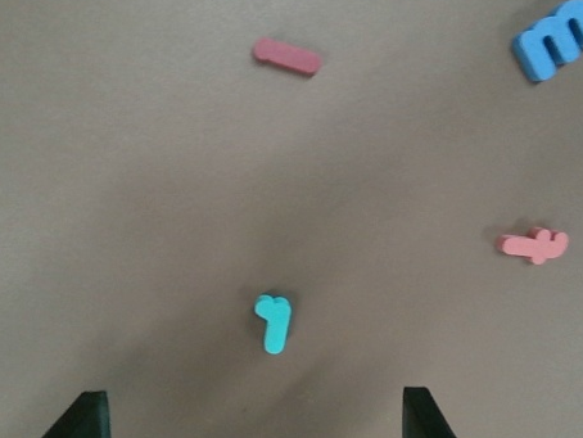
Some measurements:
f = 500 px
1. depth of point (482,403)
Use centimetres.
26.3 cm
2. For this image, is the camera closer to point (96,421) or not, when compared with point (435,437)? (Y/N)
N
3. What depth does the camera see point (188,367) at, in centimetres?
23.5 cm
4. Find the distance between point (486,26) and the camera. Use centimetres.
22.3 cm
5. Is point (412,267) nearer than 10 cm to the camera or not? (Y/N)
N
